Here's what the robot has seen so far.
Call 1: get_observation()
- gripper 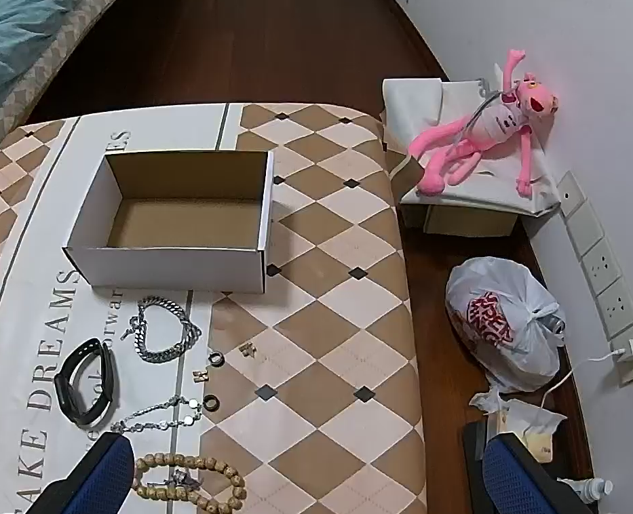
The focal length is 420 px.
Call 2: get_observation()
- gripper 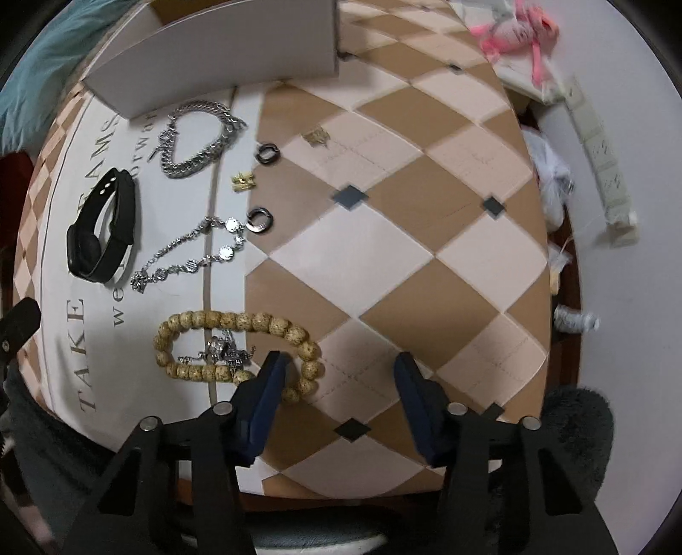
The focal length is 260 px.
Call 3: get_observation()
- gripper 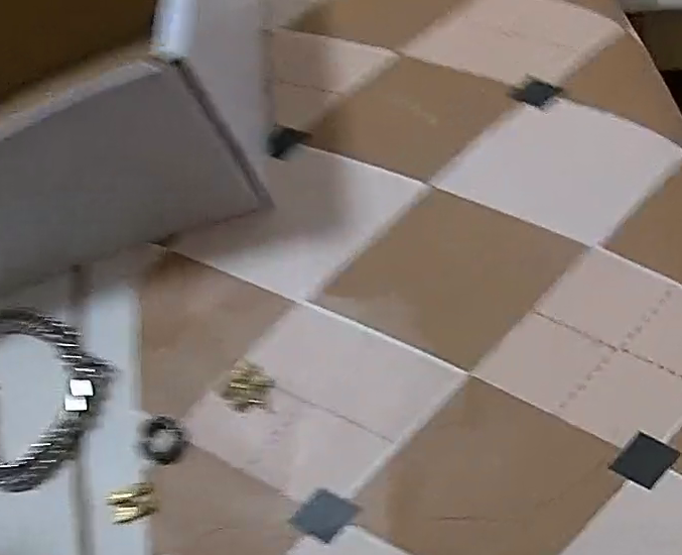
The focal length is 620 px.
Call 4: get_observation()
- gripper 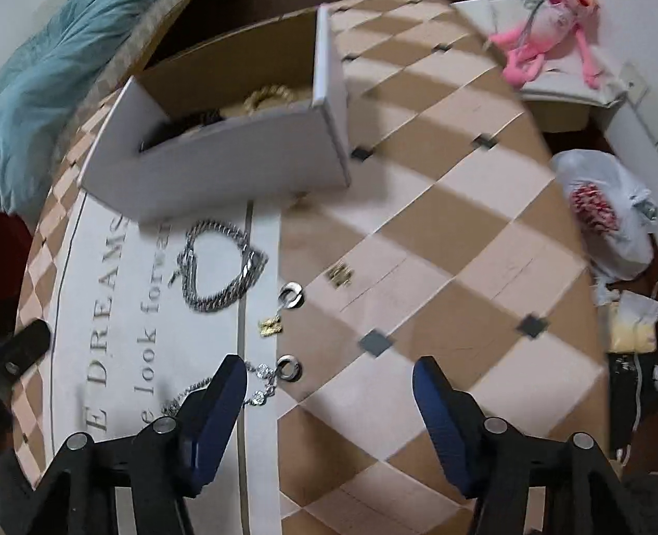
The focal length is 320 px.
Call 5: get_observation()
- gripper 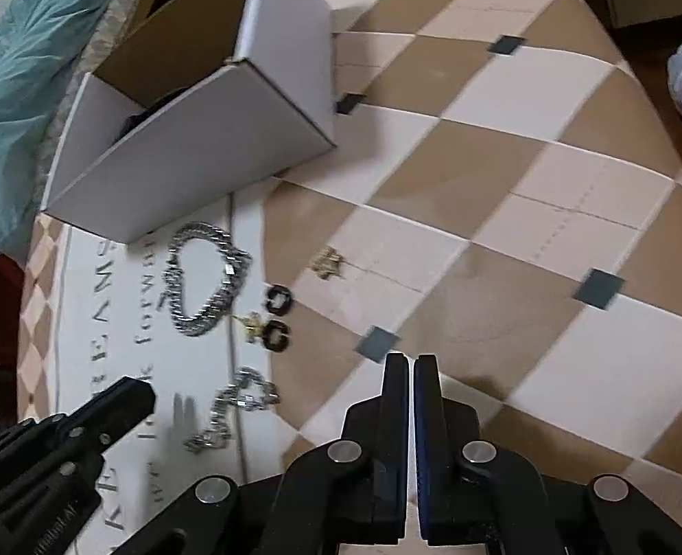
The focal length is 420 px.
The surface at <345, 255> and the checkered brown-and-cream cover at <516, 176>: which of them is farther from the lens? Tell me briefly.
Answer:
The surface at <345, 255> is more distant.
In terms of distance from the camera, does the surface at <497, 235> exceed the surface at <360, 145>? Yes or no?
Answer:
no
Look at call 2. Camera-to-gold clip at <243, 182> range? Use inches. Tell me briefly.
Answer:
Approximately 5.2 inches.
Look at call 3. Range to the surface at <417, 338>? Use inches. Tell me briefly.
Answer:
Looks like 6.5 inches.
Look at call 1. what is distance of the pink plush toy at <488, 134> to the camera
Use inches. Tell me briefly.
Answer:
Estimated at 34.3 inches.
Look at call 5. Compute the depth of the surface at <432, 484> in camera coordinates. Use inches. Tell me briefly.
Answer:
Roughly 2.9 inches from the viewpoint.
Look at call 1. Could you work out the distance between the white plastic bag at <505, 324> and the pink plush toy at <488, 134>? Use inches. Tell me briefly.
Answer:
About 17.4 inches, straight-line.
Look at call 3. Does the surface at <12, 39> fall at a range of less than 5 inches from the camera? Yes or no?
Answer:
no
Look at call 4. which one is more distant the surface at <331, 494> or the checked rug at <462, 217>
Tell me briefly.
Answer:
That would be the checked rug at <462, 217>.
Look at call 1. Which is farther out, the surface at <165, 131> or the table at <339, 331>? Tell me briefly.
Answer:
The surface at <165, 131> sits farther back.
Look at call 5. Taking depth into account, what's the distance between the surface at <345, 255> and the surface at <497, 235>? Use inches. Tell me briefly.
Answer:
About 2.5 inches apart.
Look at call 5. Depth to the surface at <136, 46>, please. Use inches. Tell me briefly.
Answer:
Roughly 9.5 inches.
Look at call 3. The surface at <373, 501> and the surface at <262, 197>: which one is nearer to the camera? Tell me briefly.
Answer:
The surface at <373, 501> is in front.
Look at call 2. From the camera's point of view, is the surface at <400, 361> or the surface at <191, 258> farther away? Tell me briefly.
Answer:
the surface at <191, 258>
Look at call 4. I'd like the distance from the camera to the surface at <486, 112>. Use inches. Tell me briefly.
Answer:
About 7.5 inches.
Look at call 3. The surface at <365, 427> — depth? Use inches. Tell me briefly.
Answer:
Somewhere near 6.2 inches.
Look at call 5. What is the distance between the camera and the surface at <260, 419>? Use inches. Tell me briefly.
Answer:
7.1 inches or so.
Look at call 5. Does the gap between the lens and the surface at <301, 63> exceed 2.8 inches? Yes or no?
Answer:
yes
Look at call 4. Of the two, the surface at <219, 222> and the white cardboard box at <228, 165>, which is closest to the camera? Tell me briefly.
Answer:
The white cardboard box at <228, 165> is the nearer one.
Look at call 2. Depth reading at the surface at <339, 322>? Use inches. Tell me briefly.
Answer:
That's 5.0 inches.
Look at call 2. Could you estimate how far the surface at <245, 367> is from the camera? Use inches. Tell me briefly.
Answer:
Close to 5.0 inches.
